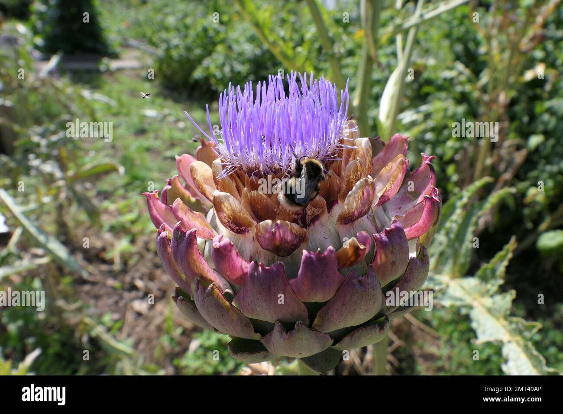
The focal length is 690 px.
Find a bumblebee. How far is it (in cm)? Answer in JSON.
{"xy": [302, 182], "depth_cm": 24.6}
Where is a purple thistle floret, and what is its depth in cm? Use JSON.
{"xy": [278, 124], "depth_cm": 26.8}
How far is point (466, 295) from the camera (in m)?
0.344
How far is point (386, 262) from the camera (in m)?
0.246
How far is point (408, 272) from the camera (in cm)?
25.1
